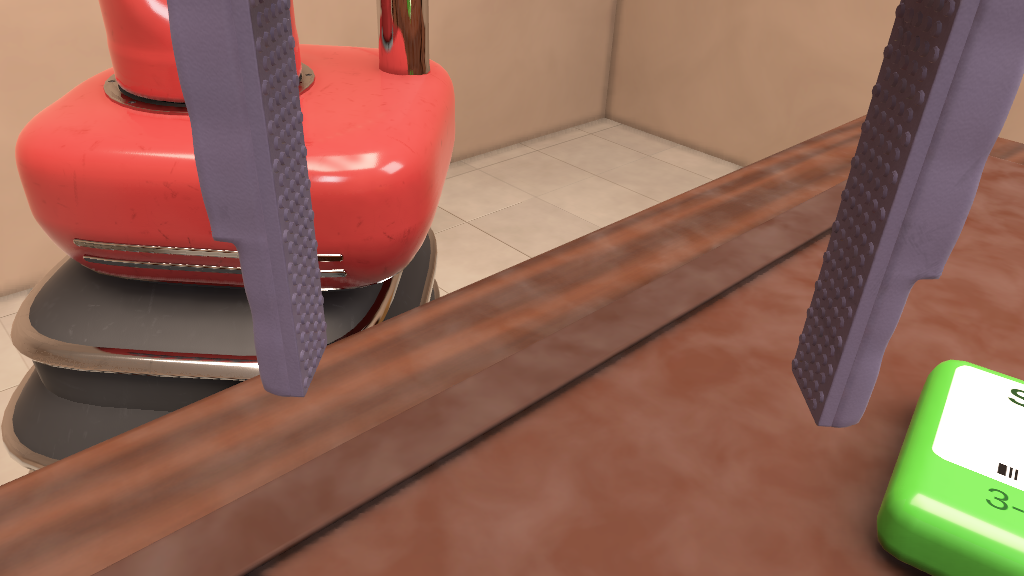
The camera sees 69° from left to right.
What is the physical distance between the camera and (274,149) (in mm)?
157

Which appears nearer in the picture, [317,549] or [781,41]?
[317,549]

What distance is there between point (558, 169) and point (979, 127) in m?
2.58

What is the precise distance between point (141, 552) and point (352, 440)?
0.10m

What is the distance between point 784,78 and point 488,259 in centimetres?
125.9

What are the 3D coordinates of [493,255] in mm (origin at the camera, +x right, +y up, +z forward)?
(-53, 93, 2134)

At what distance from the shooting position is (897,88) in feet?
0.51

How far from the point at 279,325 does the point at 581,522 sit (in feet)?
0.72

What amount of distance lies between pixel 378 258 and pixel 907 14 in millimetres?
485

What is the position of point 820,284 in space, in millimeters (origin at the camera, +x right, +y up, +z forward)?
(78, 1, 189)

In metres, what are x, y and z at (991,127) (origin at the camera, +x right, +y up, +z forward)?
(0.093, 0.031, 0.145)

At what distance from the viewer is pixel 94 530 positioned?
0.39 metres

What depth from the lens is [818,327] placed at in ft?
0.62

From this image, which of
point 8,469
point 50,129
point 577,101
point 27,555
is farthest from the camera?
point 577,101

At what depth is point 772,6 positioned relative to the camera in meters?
2.50

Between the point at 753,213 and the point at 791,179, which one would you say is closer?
the point at 753,213

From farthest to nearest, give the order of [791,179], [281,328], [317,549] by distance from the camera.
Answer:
[791,179] > [317,549] > [281,328]

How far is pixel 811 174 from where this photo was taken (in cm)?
84.7

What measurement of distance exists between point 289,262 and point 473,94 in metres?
2.56

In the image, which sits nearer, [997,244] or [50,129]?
[50,129]

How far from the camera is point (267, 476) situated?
428mm

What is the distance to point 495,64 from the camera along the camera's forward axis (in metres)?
2.65

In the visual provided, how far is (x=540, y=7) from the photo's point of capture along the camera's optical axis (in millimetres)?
2690
